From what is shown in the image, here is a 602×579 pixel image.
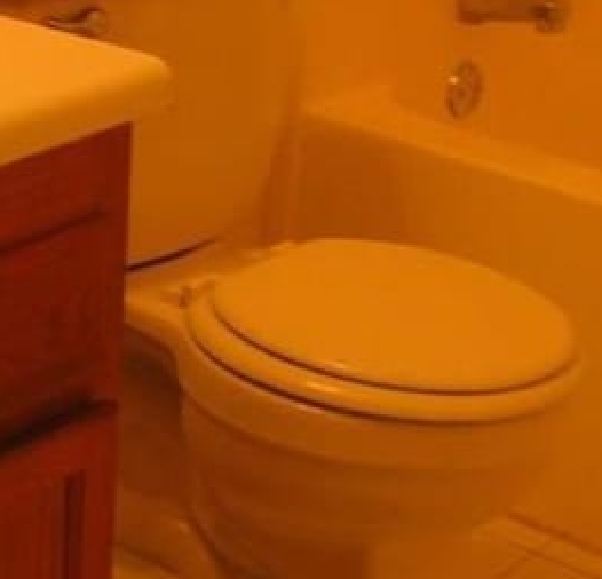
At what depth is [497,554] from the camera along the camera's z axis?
247 cm

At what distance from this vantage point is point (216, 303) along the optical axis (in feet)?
6.68

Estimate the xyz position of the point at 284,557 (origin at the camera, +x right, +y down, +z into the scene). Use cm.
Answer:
(-2, 27, 214)

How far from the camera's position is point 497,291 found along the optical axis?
2.10 m

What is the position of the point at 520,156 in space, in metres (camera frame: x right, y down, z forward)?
(0.25, -0.15, 2.48)

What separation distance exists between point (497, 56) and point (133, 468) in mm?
807

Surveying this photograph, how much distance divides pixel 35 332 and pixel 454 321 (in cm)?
56

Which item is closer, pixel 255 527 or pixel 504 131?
pixel 255 527

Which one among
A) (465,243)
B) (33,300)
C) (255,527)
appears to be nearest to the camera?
(33,300)

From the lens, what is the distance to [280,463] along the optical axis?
198 centimetres

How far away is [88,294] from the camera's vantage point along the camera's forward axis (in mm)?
1628

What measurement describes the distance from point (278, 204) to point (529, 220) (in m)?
0.33

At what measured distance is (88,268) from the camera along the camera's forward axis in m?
1.62

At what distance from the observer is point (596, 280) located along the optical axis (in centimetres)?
239

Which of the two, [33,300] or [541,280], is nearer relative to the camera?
[33,300]

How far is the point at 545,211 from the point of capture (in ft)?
7.90

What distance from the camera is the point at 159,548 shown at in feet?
7.56

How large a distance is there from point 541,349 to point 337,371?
0.66ft

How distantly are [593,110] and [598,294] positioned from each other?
0.54 m

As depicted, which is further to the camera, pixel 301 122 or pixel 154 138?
pixel 301 122

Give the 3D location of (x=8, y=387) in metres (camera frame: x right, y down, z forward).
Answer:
(-0.22, 0.07, 1.58)

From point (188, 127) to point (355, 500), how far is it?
0.44m

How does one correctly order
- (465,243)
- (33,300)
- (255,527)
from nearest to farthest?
(33,300)
(255,527)
(465,243)
